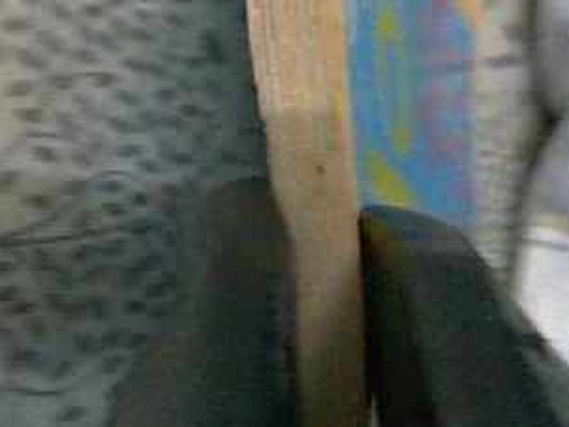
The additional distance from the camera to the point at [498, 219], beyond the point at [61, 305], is 15.7 centimeters.
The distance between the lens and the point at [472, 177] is 26.1 centimeters.
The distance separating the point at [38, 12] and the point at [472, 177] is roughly 18.3 centimeters.
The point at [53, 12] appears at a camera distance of 11.0 centimeters.
